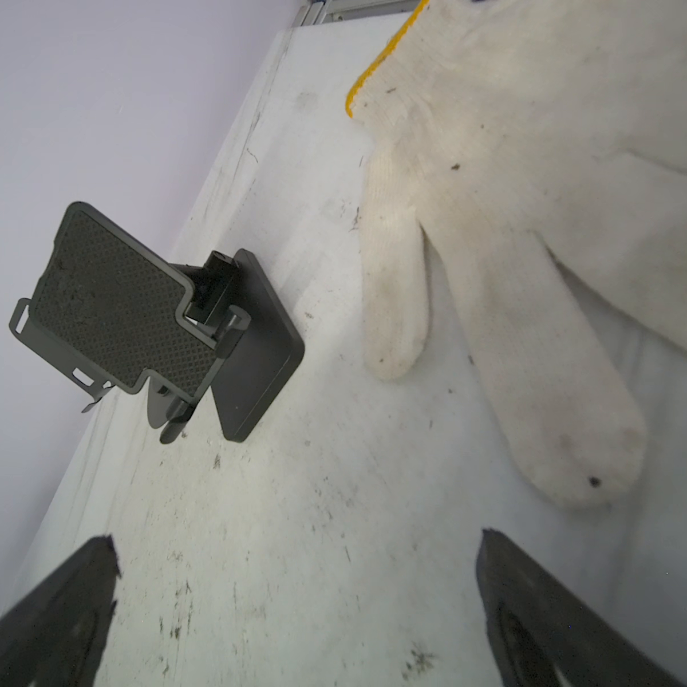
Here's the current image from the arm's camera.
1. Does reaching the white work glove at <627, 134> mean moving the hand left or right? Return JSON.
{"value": "right"}
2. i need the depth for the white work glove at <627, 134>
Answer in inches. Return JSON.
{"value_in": 4.2}
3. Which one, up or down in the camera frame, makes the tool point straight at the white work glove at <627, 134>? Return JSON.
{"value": "up"}
